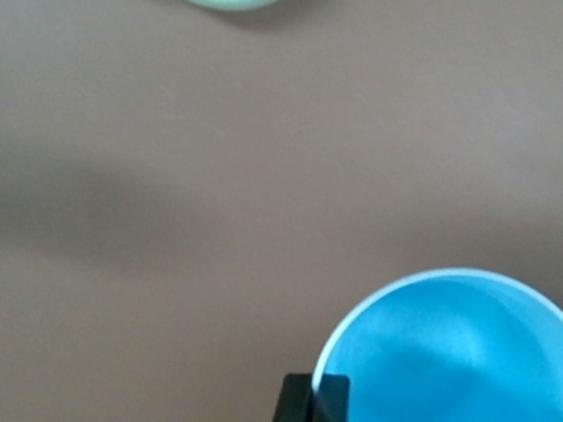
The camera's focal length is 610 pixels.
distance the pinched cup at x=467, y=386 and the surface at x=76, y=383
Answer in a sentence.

The Euclidean distance from the pinched cup at x=467, y=386 to the surface at x=76, y=383 measures 32.1 cm.

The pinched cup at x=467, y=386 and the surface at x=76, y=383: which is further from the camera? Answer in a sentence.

Of the pair the pinched cup at x=467, y=386 and the surface at x=76, y=383, the one farther out is the surface at x=76, y=383.

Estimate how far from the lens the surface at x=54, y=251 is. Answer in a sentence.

In camera coordinates, the surface at x=54, y=251 has a depth of 43.9 cm.

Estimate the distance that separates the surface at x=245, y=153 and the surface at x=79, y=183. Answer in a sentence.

The segment joining the surface at x=245, y=153 and the surface at x=79, y=183 has a length of 11.4 cm.

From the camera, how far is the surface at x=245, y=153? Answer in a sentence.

The image puts the surface at x=245, y=153 at a depth of 42.9 cm.

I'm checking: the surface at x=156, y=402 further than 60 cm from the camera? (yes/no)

No

